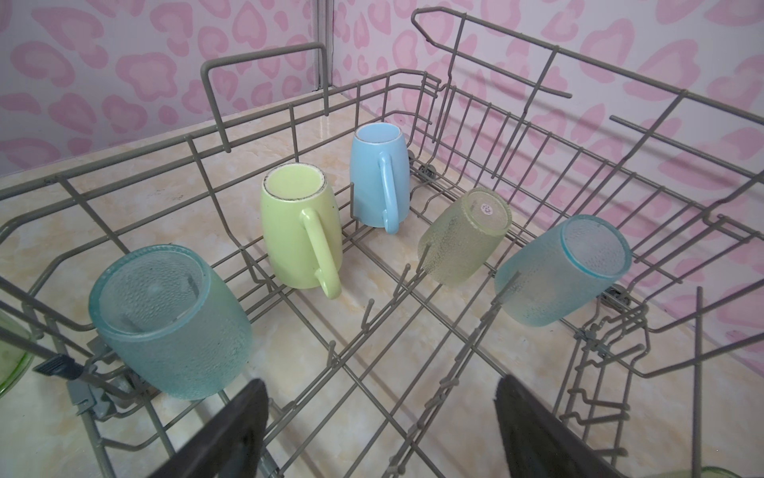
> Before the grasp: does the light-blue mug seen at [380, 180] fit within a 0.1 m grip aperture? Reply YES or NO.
YES.
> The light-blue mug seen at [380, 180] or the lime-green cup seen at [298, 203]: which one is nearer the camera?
lime-green cup
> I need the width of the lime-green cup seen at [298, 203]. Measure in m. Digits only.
0.073
